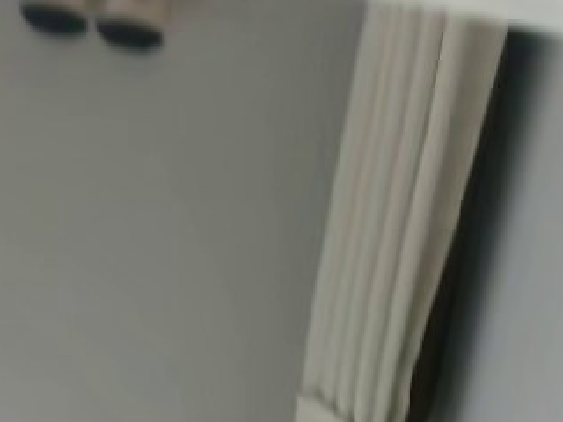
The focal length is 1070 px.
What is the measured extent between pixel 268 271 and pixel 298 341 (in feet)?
0.32

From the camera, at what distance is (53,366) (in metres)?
1.31

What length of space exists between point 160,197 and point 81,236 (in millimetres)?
110

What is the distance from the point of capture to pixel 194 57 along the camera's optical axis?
1.36 m

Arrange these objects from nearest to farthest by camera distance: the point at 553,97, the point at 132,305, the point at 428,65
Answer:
1. the point at 553,97
2. the point at 428,65
3. the point at 132,305

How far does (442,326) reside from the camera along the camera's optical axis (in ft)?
3.88

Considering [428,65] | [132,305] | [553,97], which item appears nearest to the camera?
[553,97]

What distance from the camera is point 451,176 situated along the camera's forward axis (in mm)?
1144

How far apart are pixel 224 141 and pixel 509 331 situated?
47.6 centimetres

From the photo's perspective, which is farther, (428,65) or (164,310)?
(164,310)

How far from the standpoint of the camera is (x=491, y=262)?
3.658 feet

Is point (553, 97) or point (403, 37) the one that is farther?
point (403, 37)

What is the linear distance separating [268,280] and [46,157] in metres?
0.32

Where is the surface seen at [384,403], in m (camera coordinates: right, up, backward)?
(0.111, -0.208, -1.162)

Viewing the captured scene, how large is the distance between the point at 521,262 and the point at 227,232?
0.43 metres

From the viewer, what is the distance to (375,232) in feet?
3.92

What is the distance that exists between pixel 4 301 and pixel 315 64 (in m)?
0.49

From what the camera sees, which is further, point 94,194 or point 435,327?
point 94,194

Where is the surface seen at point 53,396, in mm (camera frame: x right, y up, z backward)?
(-283, -231, -1311)

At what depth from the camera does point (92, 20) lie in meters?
1.33

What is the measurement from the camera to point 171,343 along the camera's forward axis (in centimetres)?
133.2

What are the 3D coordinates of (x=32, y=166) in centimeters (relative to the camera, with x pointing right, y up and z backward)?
(-31.0, 5.7, -133.0)

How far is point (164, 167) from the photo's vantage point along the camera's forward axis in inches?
53.01
